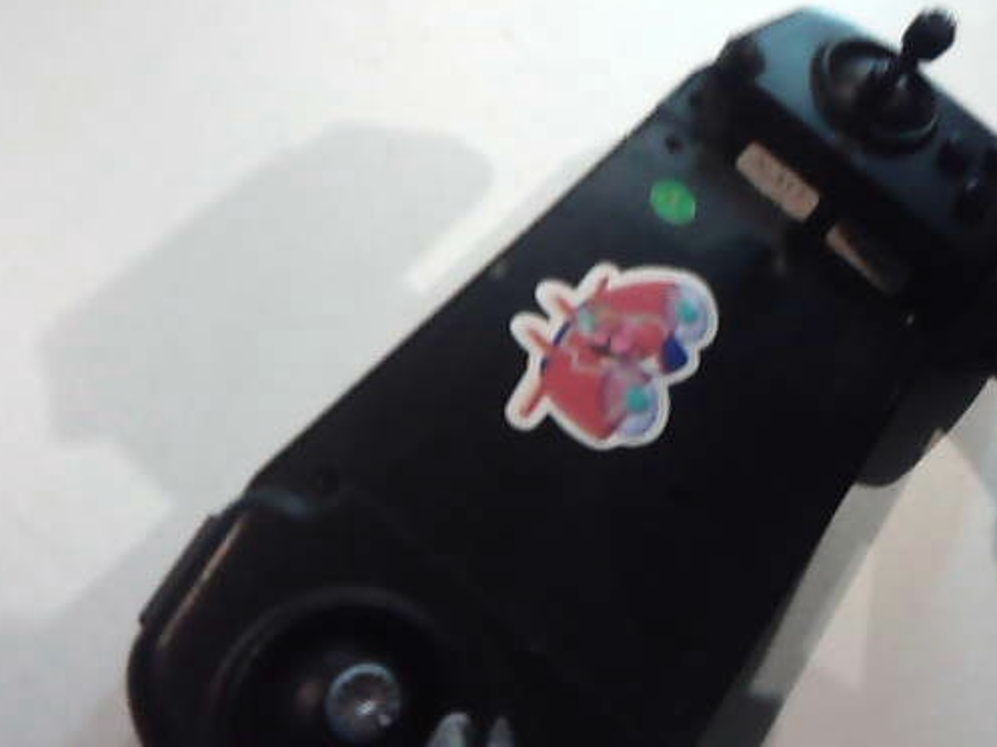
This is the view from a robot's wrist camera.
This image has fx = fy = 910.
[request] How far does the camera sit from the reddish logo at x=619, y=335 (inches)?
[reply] 6.8 in
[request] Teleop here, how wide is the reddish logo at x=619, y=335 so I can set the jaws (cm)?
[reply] 3.4 cm
